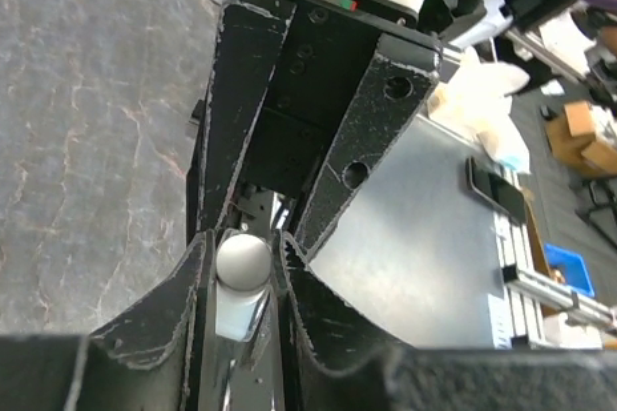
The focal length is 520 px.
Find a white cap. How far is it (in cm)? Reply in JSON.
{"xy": [244, 257], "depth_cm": 13.6}
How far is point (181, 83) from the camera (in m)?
0.643
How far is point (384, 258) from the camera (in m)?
0.692
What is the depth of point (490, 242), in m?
0.834
